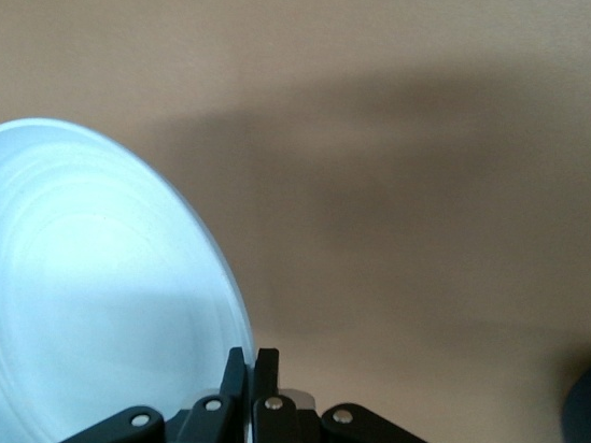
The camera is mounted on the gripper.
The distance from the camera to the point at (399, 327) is 35 centimeters.
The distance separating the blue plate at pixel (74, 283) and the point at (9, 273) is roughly 4 centimeters.
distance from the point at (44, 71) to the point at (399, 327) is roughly 42 centimeters
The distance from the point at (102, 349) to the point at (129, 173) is 10 centimeters.
